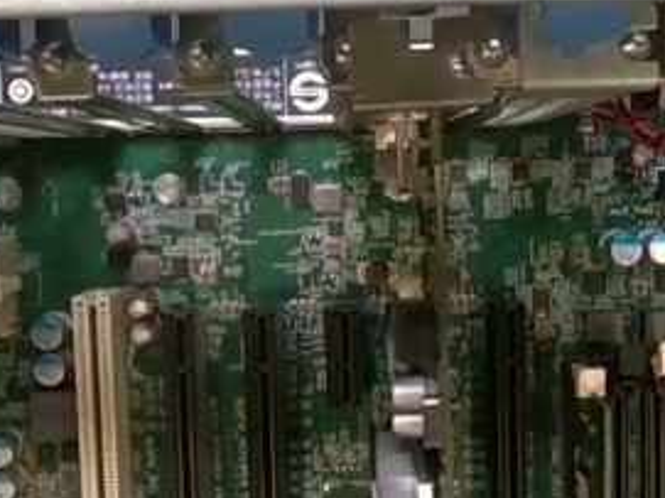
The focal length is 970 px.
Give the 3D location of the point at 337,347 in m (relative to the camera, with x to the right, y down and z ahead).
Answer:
(0.001, 0.025, 0.244)

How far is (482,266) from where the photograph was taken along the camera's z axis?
24.7cm

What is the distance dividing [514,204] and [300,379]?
0.231ft

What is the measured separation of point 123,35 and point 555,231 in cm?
15.0

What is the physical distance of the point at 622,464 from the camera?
0.25 meters

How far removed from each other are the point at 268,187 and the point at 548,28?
0.13 meters

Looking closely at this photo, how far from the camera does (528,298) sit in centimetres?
24.7

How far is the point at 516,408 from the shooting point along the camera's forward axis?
9.50 inches

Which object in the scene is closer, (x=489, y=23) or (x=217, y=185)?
(x=489, y=23)

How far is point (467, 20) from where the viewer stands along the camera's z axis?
0.436ft

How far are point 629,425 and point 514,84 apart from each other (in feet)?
0.46

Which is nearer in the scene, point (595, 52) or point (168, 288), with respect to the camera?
point (595, 52)

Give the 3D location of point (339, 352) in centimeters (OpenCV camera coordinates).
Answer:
(0.2, 2.6, 24.4)

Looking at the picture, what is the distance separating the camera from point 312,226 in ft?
0.81

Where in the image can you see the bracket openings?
(401,114)

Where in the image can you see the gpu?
[415, 430]

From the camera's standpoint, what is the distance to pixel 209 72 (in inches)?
5.35

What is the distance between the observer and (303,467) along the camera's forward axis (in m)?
0.25

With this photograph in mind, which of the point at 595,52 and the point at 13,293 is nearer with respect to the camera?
the point at 595,52
